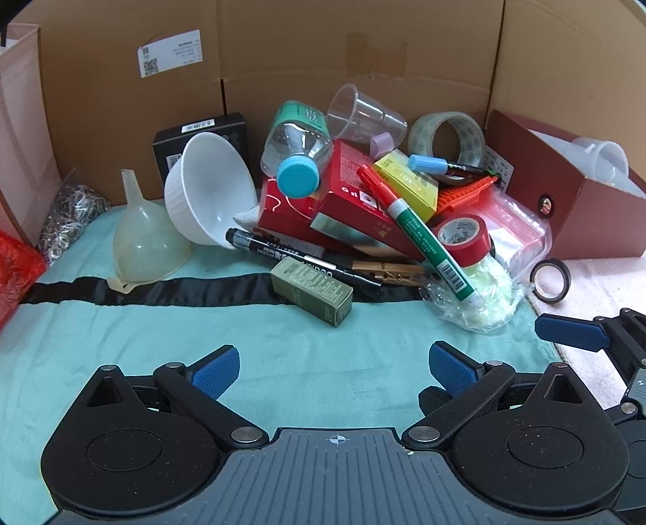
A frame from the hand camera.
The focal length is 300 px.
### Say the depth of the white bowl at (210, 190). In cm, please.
Around 28.3 cm.

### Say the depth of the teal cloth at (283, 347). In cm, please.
Around 20.2 cm.

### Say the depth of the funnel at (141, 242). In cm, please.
Around 23.2 cm.

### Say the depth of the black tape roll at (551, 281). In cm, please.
Around 24.8 cm.

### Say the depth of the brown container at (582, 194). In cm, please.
Around 20.3 cm.

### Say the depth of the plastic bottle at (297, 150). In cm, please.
Around 21.8 cm.

